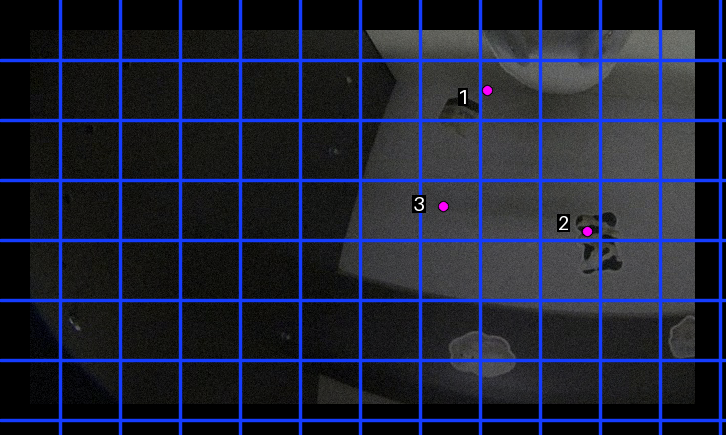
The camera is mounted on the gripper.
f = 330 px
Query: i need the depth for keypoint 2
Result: 19.1 cm or so.
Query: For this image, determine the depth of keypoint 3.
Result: It's about 24.7 cm away.
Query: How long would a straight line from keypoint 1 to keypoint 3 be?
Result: The distance is about 12.7 cm.
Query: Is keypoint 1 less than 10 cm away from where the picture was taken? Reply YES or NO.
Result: NO
